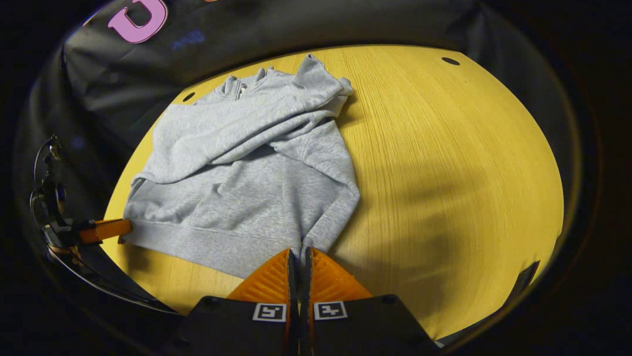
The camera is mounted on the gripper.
Question: The collar at (246, 85) and the grey sweatshirt at (248, 173): distance? Tell me briefly.
Answer: Looks like 28.6 cm.

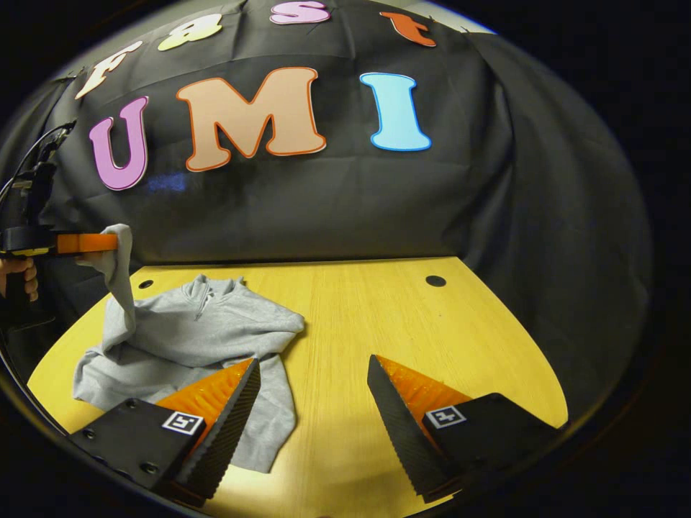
Question: The point at (348, 434) and the point at (145, 132): distance? Tell me briefly.
Answer: Looks like 86.0 cm.

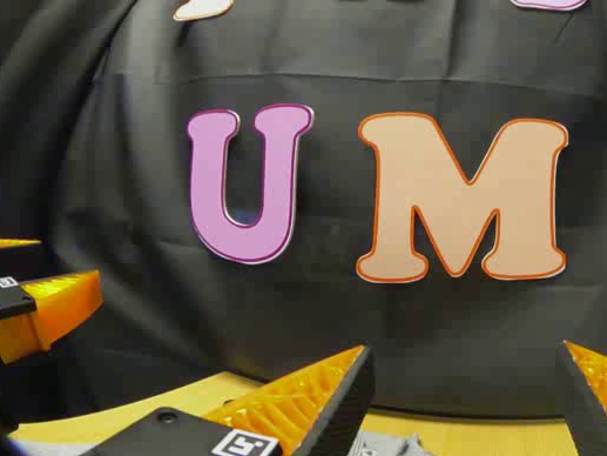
Question: The point at (343, 293) and the table at (520, 449): distance? Tell me briefly.
Answer: Looks like 43.0 cm.

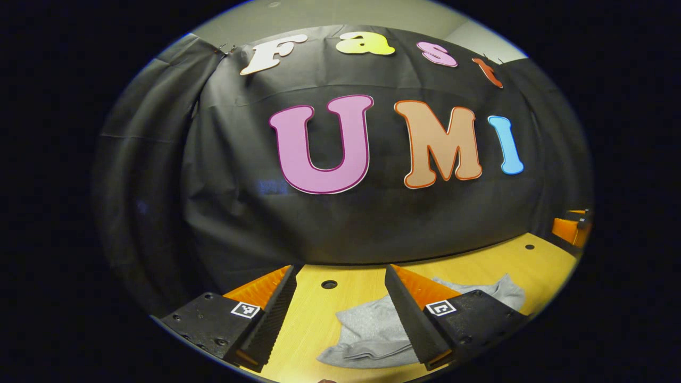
Question: The point at (315, 322) and the point at (450, 224): distance? Tell me briefly.
Answer: Looks like 50.0 cm.

